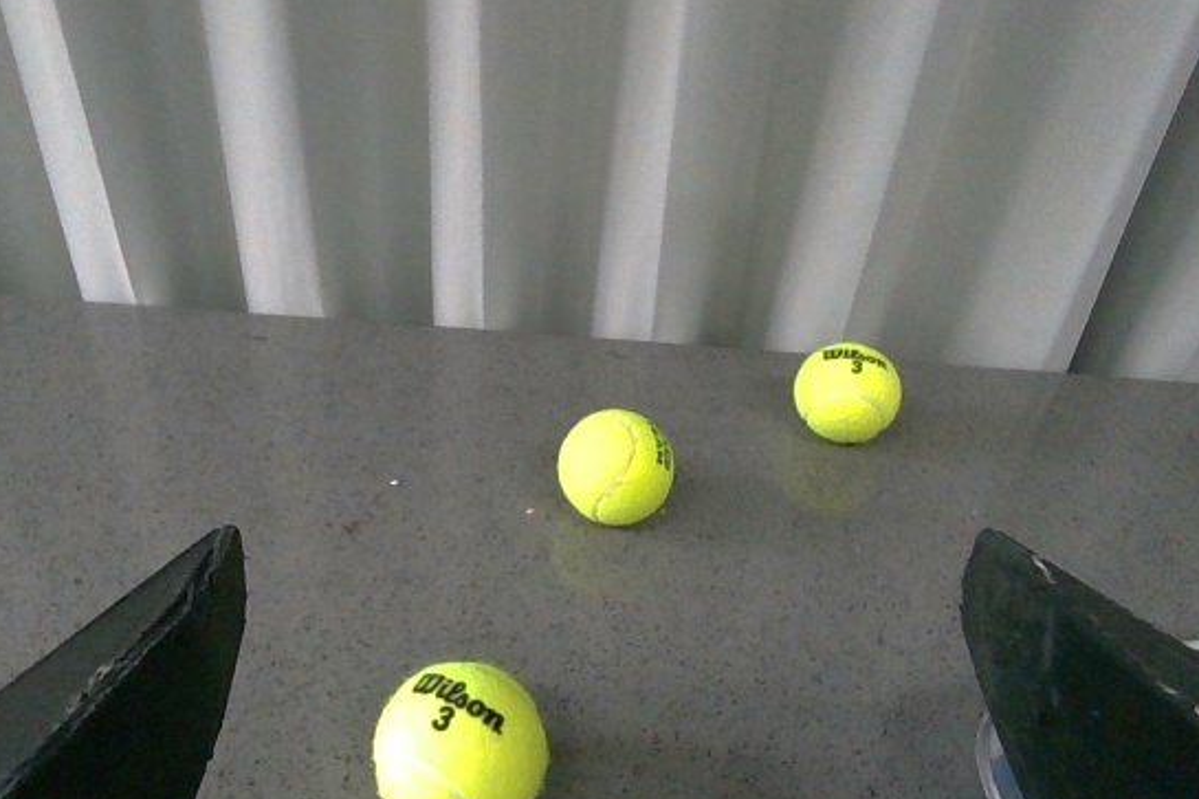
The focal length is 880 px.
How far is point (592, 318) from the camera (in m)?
0.721
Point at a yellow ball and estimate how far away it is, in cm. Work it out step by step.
Pixel: (460, 736)
Edge pixels: (375, 754), (548, 754)
Span in the image = 548 - 375 = 173 px
Actual span: about 6.7 cm
Distance = focal length * actual span / span in the image = 880 * 6.7 / 173 = 34.1 cm
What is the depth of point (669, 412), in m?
0.627
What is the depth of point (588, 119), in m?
0.638
